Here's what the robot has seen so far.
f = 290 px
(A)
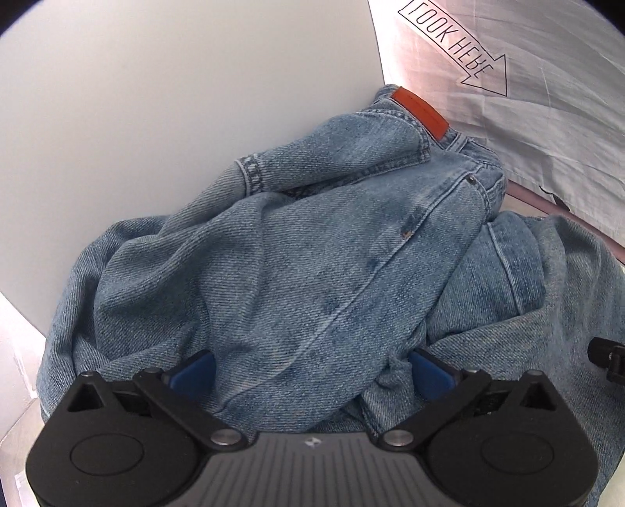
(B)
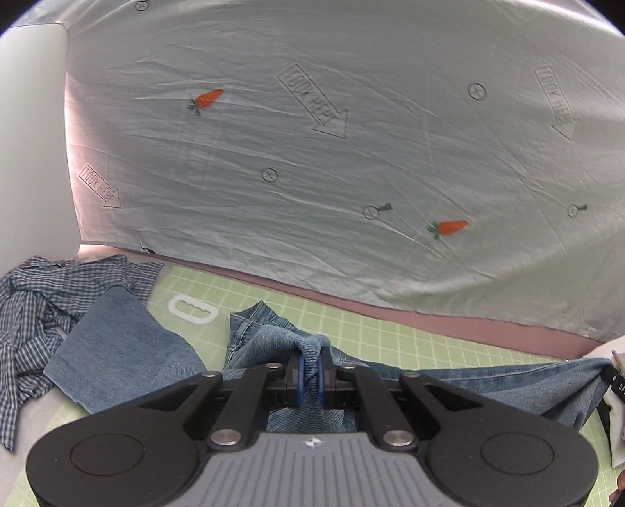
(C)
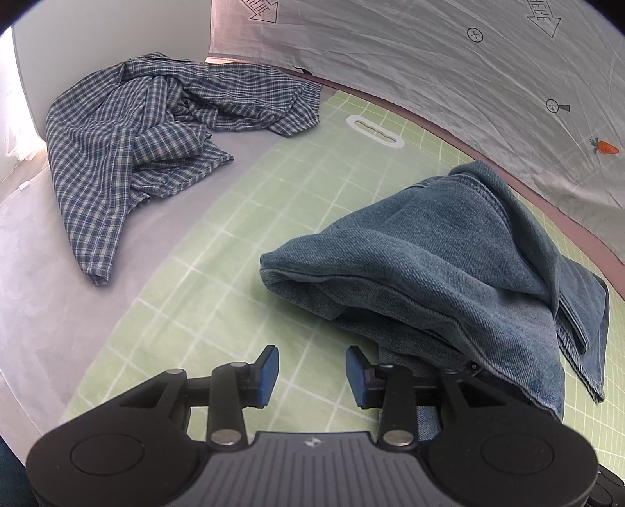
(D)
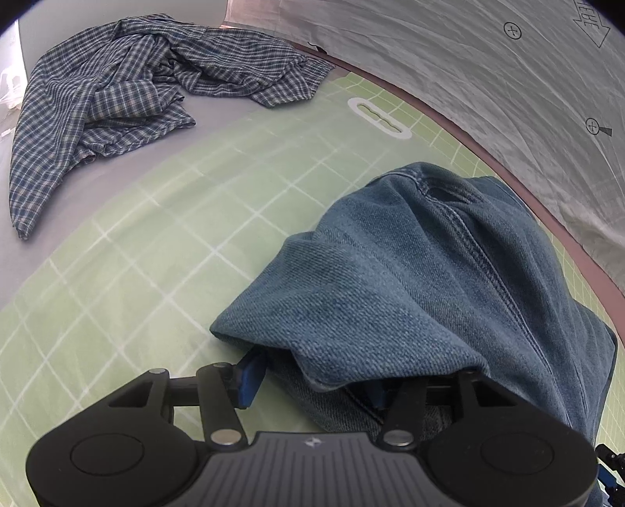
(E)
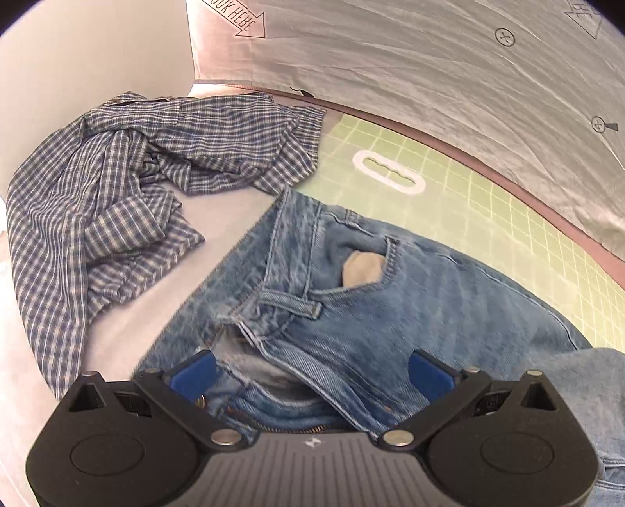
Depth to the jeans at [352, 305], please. 8.1 inches.
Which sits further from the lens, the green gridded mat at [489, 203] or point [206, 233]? The green gridded mat at [489, 203].
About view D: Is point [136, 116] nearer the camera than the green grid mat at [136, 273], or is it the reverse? The green grid mat at [136, 273].
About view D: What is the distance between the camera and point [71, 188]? 7.1 inches.
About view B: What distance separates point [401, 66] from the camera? 12.8 inches.
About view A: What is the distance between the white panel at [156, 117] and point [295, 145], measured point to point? 3.7 inches.
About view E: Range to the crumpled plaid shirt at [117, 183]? 9.2 inches.
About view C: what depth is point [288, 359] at 8.4 inches.
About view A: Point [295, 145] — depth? 6.0 inches.
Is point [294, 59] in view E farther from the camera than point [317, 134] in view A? Yep.
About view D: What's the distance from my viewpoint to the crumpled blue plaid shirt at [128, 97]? 7.7 inches.
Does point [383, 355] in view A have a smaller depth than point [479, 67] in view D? Yep.
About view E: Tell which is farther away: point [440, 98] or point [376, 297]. Point [440, 98].
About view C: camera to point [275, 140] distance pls 13.4 inches.
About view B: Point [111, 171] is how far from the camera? 19.5 inches.
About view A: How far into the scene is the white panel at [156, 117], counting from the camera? 5.7 inches.
